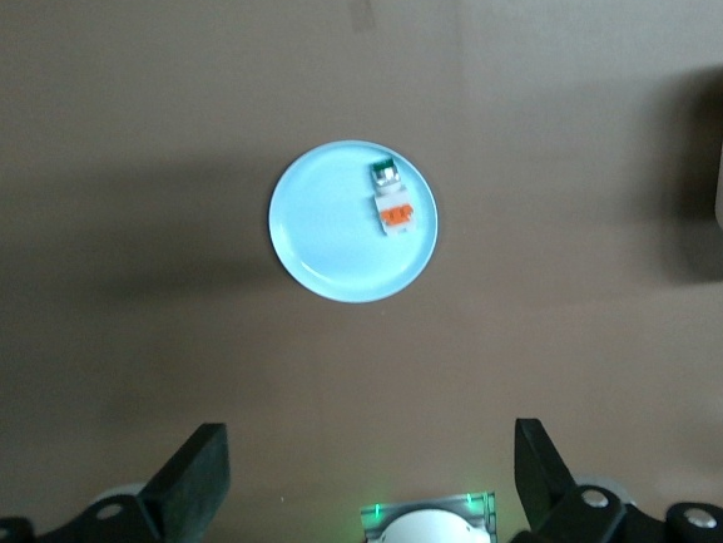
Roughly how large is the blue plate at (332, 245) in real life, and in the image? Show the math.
Physical size ≈ 18.4 cm
Edge pixels: (268, 221), (436, 221)
Size in pixels = 436 − 268 = 168 px
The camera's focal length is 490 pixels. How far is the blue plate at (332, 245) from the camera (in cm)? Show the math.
Depth = focal length × physical size ÷ size in pixels = 490 × 18.4 ÷ 168 = 53.7 cm
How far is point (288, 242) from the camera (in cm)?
54.6
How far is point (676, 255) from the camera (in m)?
0.583
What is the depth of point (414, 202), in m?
0.537
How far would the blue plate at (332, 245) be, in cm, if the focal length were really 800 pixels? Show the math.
Depth = focal length × physical size ÷ size in pixels = 800 × 18.4 ÷ 168 = 87.6 cm
